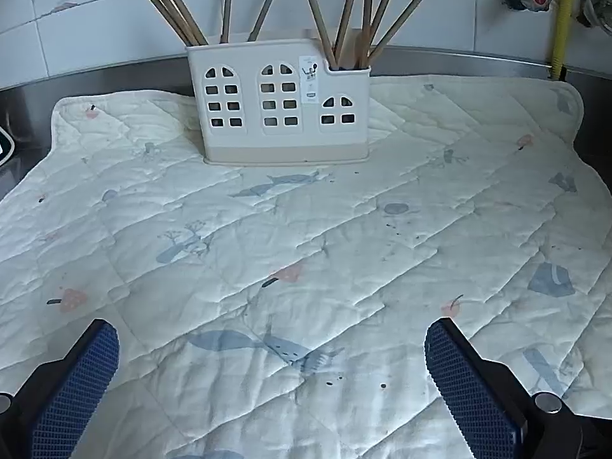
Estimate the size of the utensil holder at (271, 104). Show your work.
Physical span ≈ 18.7 cm
Edge pixels: (198, 107), (368, 97)
Span in the image = √((368 − 198)² + (107 − 97)²) = 170 px
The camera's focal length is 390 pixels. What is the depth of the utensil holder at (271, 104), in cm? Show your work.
Distance from the camera = focal length × physical span ÷ span in the image = 390 × 18.7 ÷ 170 = 42.9 cm
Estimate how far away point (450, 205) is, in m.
0.347
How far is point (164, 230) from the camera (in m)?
0.356
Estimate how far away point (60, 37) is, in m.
0.521
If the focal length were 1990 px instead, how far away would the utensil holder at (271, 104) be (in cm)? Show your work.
Distance from the camera = focal length × physical span ÷ span in the image = 1990 × 18.7 ÷ 170 = 218.9 cm
